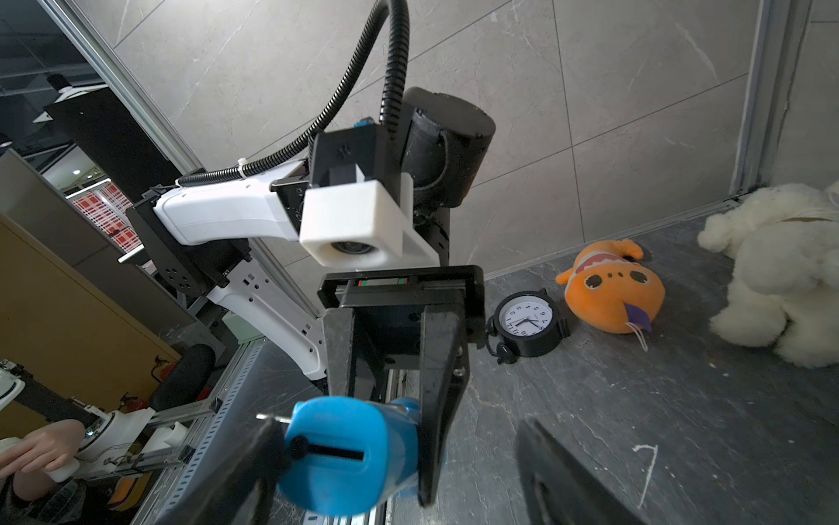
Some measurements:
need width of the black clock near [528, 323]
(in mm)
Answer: 100 mm
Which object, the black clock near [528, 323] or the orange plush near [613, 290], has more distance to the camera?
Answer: The black clock
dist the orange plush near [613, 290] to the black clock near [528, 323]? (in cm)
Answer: 13.1 cm
